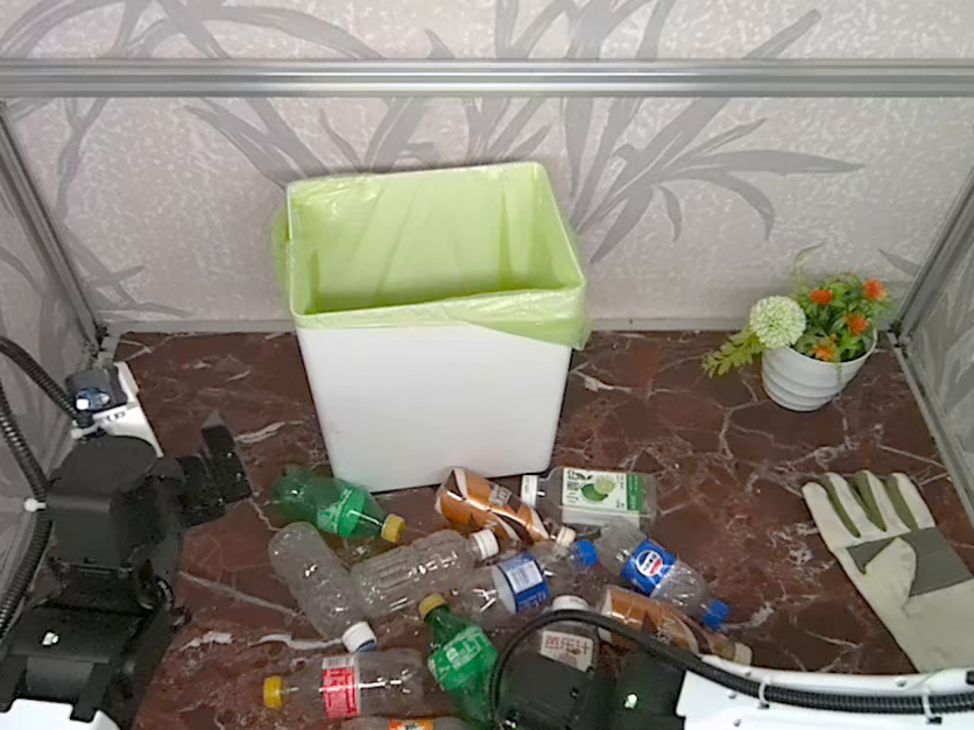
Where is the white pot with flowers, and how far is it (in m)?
(805, 342), 1.046 m
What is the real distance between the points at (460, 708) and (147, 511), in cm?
44.0
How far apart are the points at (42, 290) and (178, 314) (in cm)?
18.4
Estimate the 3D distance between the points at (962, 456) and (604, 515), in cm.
53.5
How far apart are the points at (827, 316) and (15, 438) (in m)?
0.912
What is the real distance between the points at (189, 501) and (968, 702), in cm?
53.2
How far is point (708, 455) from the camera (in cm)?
110.1
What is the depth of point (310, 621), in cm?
91.5
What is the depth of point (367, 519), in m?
0.982
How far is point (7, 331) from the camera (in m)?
1.080
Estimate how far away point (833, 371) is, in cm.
104.0
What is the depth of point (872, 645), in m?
0.940
